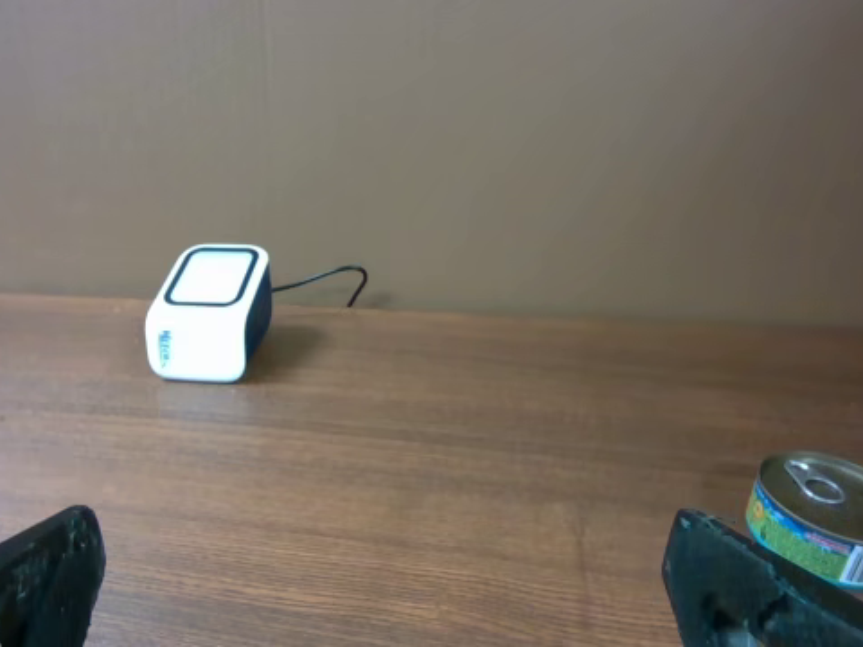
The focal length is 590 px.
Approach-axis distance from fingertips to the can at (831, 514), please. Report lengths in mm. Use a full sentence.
Looking down the gripper's axis, the fingertips are behind the can at (831, 514) by 165 mm.
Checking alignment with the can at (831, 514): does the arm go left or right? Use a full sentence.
Relative to the gripper, the can at (831, 514) is on the right.
